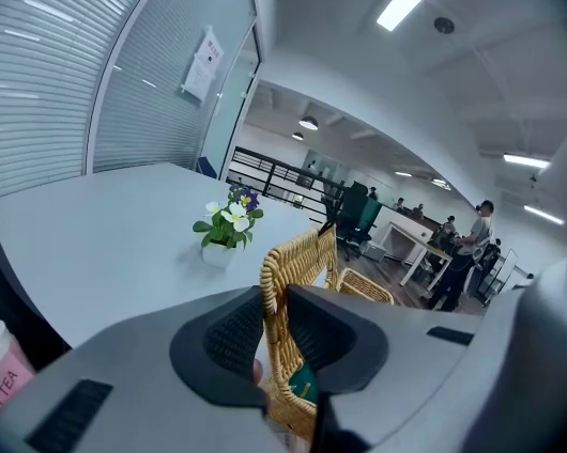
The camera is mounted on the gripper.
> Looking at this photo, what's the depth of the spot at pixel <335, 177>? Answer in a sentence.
It's about 4.37 m away.
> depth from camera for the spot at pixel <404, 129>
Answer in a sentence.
It's 2.24 m away.
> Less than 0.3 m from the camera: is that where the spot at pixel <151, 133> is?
No
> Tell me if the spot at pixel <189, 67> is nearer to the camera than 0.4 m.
No
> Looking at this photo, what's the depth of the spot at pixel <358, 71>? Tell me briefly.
1.83 m from the camera.
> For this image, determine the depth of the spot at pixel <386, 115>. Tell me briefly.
Depth: 2.15 m.
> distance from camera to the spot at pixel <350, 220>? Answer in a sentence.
That's 2.57 m.
